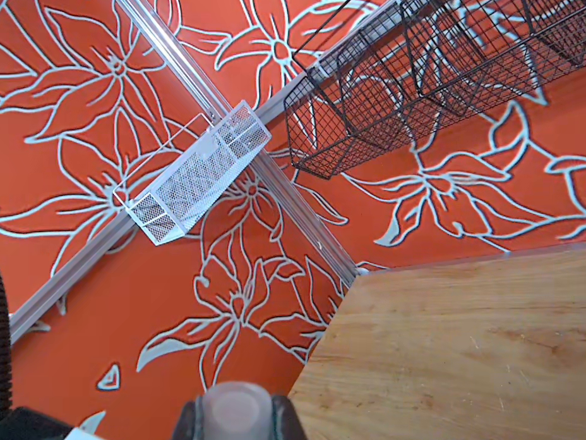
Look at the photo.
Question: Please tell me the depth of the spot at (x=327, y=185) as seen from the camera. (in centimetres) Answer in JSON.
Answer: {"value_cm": 88.6}

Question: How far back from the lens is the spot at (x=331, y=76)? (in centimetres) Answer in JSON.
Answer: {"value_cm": 66.2}

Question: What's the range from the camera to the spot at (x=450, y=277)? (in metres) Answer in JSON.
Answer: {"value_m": 0.758}

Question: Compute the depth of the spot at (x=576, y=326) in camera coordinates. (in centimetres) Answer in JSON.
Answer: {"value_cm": 54.6}

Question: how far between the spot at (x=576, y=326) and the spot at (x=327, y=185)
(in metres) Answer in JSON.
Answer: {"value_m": 0.461}

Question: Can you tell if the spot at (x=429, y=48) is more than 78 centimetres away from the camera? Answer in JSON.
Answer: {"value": false}

